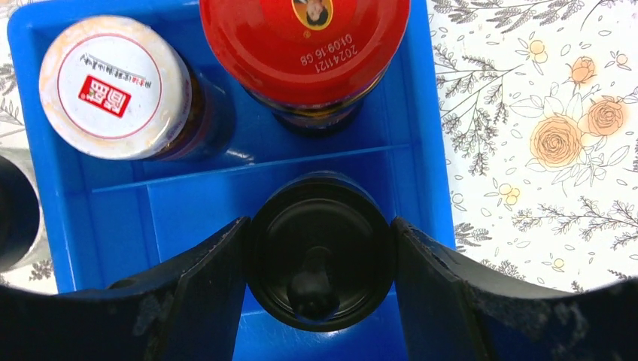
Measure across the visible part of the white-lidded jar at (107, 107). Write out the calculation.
Real size ~ 6.1 cm
Edges: (67, 141), (176, 52)
Apparent size = sqrt((176 - 67)**2 + (141 - 52)**2) = 141 px
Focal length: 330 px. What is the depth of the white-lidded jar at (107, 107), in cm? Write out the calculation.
Depth = focal length * real size / apparent size = 330 * 6.1 / 141 = 14.3 cm
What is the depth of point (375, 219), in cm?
12.4
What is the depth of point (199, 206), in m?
0.240
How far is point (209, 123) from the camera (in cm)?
17.7
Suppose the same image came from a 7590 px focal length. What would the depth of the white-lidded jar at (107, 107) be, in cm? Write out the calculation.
Depth = focal length * real size / apparent size = 7590 * 6.1 / 141 = 328.4 cm
